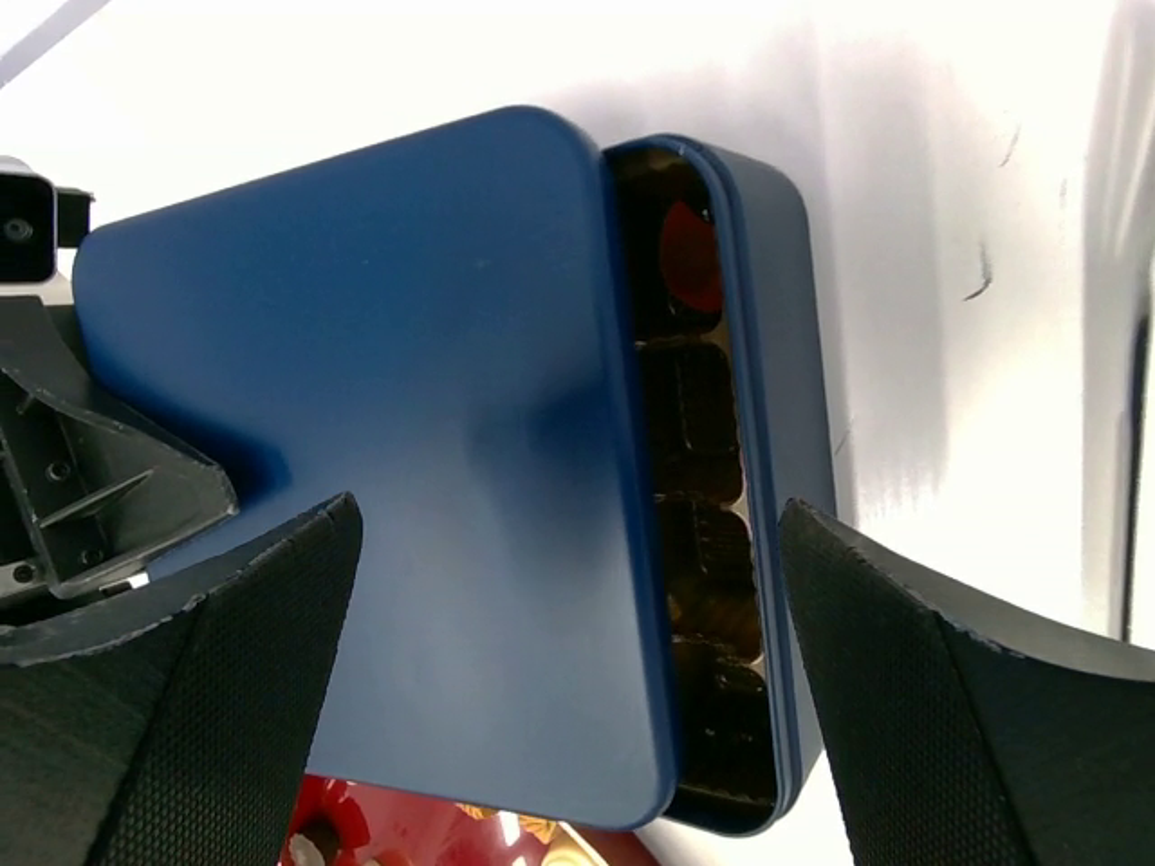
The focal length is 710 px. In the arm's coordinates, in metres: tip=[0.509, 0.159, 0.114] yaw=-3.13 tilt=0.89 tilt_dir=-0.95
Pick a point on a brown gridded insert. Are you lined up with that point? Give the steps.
Brown gridded insert: at (728, 789)
Going straight down, the gripper lands at: (601, 503)
Offset right in the image ~ 0.020 m
Offset up in the image ~ -0.087 m
Image right, in the arm's axes = (cos(yaw), sin(yaw)) = (cos(-3.13), sin(-3.13)) = (-1.000, -0.012)
Image up, in the arm's axes = (-sin(yaw), cos(yaw)) = (0.012, -1.000)
Move = offset right * image right + offset up * image up = 0.020 * (-1.000, -0.012) + (-0.087) * (0.012, -1.000) = (-0.021, 0.087) m
Goal = tip + move = (0.509, 0.159) + (-0.021, 0.087) = (0.488, 0.246) m
Distance to move = sqrt((-0.021)**2 + 0.087**2) = 0.089 m
Lined up (within 0.02 m)? 0.089 >= 0.02, so no
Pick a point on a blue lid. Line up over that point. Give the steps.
Blue lid: at (390, 323)
Going straight down, the gripper lands at: (601, 503)
Offset right in the image ~ -0.056 m
Offset up in the image ~ 0.040 m
Image right, in the arm's axes = (cos(yaw), sin(yaw)) = (cos(-3.13), sin(-3.13)) = (-1.000, -0.012)
Image up, in the arm's axes = (-sin(yaw), cos(yaw)) = (0.012, -1.000)
Move = offset right * image right + offset up * image up = -0.056 * (-1.000, -0.012) + 0.040 * (0.012, -1.000) = (0.056, -0.039) m
Goal = tip + move = (0.509, 0.159) + (0.056, -0.039) = (0.565, 0.120) m
Distance to move = sqrt(0.056**2 + (-0.039)**2) = 0.068 m
Lined up already (within 0.02 m)? 0.068 >= 0.02, so no
